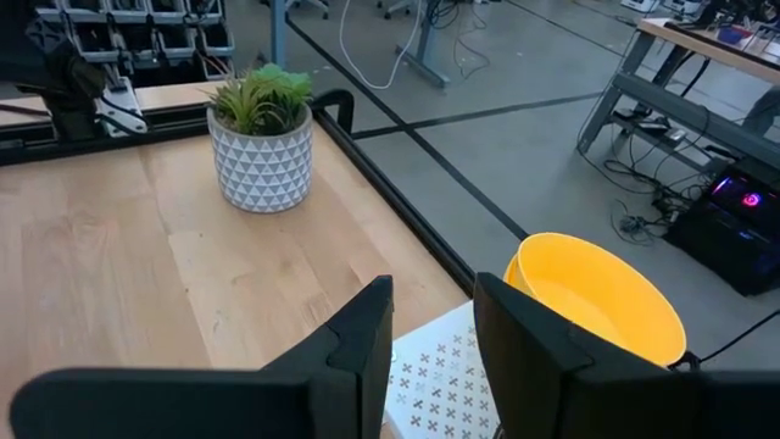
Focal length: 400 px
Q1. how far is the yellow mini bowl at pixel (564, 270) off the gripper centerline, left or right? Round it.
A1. I'd say 13 cm right.

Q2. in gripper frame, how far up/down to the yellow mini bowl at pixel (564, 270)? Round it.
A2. You'd move 10 cm down.

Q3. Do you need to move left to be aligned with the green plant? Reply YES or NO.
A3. YES

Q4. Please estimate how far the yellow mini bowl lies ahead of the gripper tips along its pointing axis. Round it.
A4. 20 cm ahead.

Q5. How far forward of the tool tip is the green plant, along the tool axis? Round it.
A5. About 40 cm.

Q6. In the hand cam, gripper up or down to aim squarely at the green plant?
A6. Up, toward the green plant.

